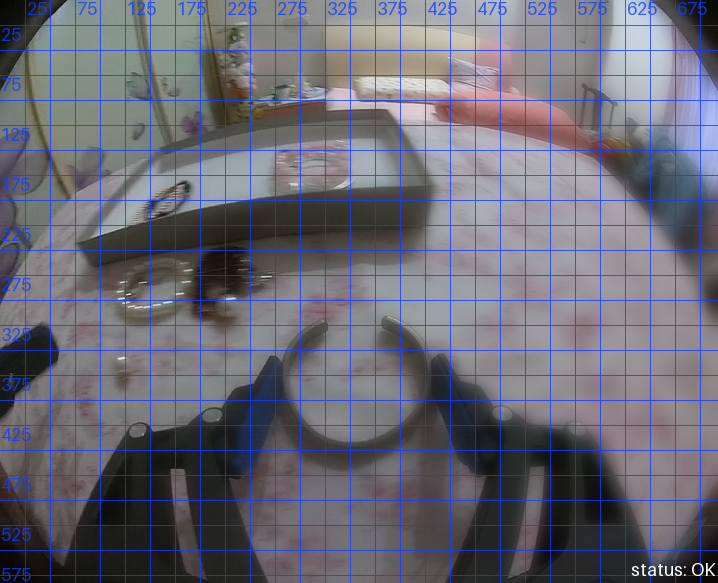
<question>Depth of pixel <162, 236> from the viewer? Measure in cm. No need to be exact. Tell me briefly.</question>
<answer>Pixel <162, 236> appears at a camera distance of 17 centimetres.</answer>
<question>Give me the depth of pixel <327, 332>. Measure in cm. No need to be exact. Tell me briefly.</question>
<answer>The image puts pixel <327, 332> at a depth of 14 centimetres.</answer>
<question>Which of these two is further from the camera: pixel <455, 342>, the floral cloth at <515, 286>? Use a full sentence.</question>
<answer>Comparing how far pixel <455, 342> and the floral cloth at <515, 286> are from the camera, the farther is the floral cloth at <515, 286>.</answer>
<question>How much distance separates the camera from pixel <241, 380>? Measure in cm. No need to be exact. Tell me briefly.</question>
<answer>From the lens, pixel <241, 380> is about 12 centimetres away.</answer>
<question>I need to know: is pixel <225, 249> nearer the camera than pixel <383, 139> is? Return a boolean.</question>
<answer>true</answer>
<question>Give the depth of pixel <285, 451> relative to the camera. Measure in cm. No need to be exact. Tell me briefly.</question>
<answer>Pixel <285, 451> appears at a camera distance of 10 centimetres.</answer>
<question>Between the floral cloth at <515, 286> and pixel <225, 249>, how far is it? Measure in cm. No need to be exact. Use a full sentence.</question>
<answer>The estimated distance from the floral cloth at <515, 286> to pixel <225, 249> is 19 centimetres.</answer>
